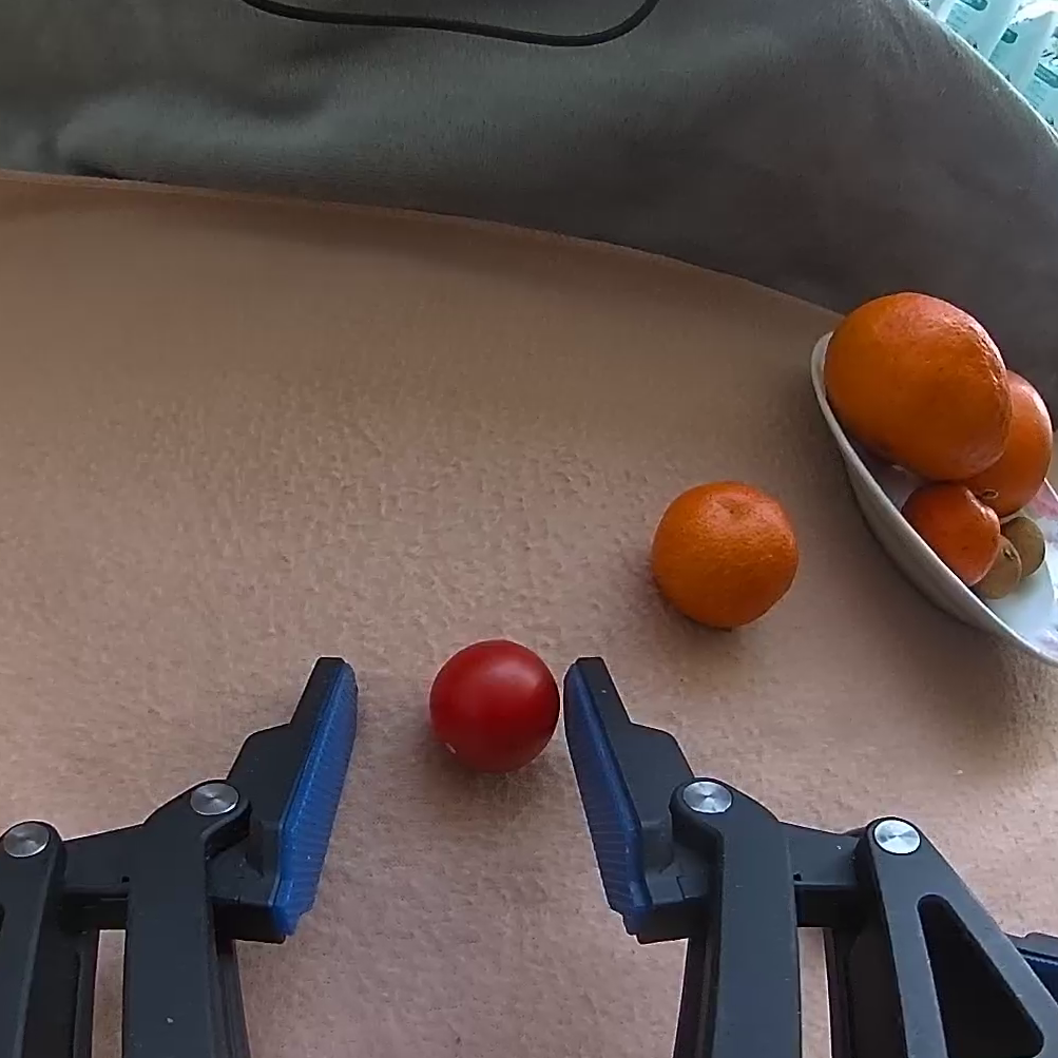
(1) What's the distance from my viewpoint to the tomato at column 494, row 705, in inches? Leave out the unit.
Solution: 4.4
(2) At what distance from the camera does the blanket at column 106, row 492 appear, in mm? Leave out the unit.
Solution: 136
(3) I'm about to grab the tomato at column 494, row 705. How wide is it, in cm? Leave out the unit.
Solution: 2.5
